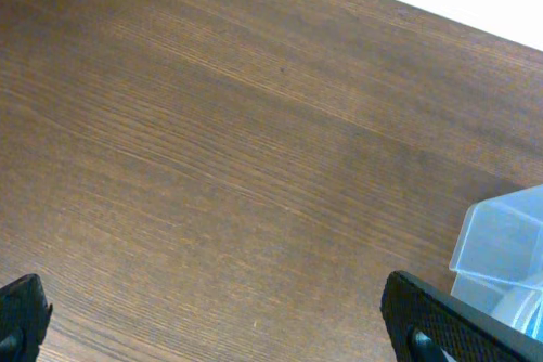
the container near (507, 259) approach-axis distance ahead of gripper: 16.9 centimetres
the container horizontal side vs hand: Right
